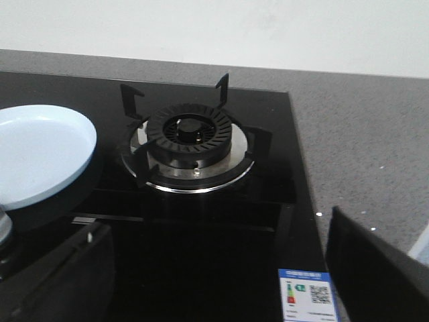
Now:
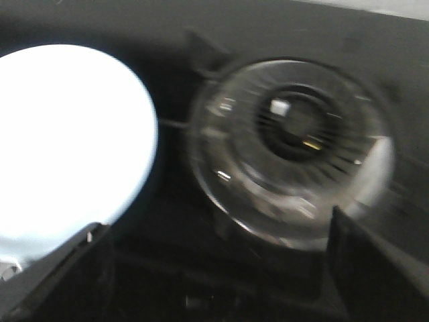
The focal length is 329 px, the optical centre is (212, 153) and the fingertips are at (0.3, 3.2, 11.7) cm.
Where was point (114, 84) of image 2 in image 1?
[70, 124]
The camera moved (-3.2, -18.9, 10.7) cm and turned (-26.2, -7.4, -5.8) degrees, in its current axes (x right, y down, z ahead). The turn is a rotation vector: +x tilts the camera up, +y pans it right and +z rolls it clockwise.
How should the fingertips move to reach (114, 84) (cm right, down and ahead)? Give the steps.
Same point in image 1: (70, 124)
Lens distortion: small
Corrected for the turn = (70, 124) rotated by (26.2, 7.4, 5.8) degrees = (111, -55)
Parallax in y = -55 - 84 = -139 px
Pixels from centre = -55 - 153 = -208 px
Depth = (focal length × move down - pixels from centre × move ahead) / parallax = (329 × (-18.9) - (-208) × 10.7) / (-139) = (-6218.1 - (-2225.6)) / (-139) = -3992.5 / (-139) = 28.7 cm
Right of the camera = (x - centre x) × depth / focal length = (114 - 212) × 28.7 / 329 = -8.5 cm
Down from the camera = (y - centre y) × depth / focal length = (84 - 153) × 28.7 / 329 = -6.0 cm
From the fingertips = (right, down, depth) - fingertips = (-8.5, -6.0, 28.7) - (0.3, 3.2, 11.7) = (-8.8, -9.2, 17.0) cm
Is that point where the fingertips would close? no
